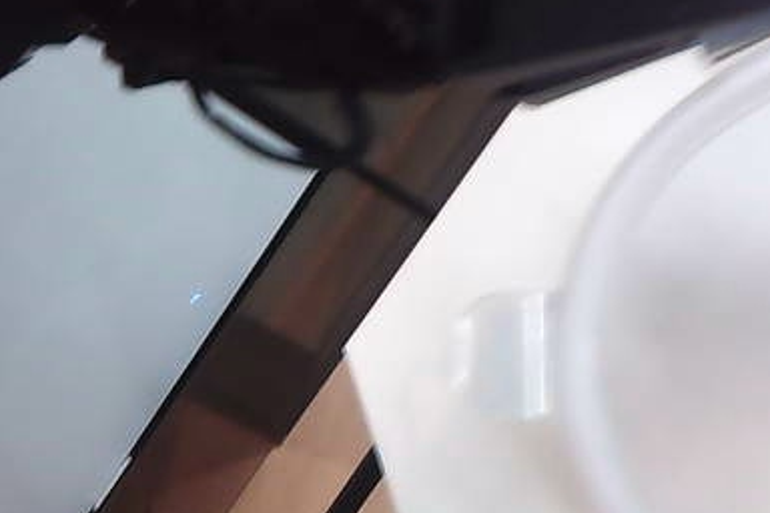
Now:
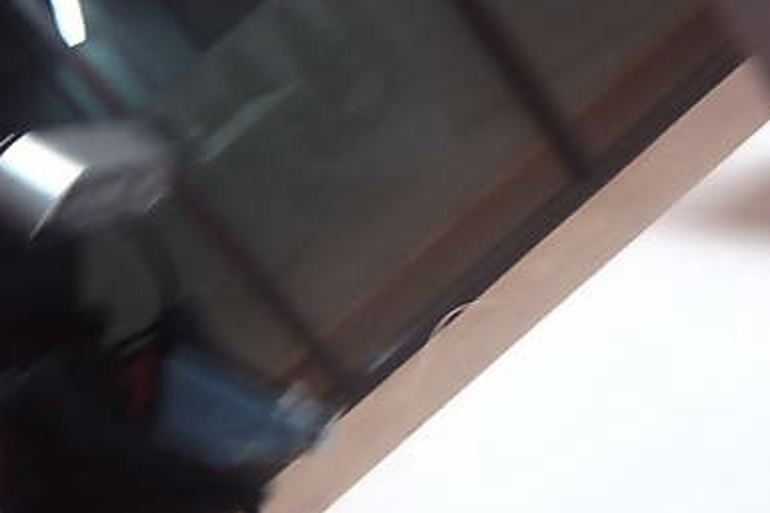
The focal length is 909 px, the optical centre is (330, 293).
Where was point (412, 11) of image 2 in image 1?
out of view
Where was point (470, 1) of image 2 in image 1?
out of view
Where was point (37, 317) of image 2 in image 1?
moved
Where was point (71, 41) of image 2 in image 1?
out of view
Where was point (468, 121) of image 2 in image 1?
out of view
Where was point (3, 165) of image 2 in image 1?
moved
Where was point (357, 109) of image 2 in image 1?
out of view
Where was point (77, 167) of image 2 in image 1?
moved
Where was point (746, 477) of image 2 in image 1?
out of view
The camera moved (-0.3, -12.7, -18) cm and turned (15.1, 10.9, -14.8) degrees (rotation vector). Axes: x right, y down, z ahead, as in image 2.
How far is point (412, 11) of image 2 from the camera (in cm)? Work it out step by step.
In image 1: out of view, so can't triangulate
Depth by eye ≈ 281.4 cm
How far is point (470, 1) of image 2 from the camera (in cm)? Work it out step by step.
In image 1: out of view, so can't triangulate
Depth by eye ≈ 284.1 cm
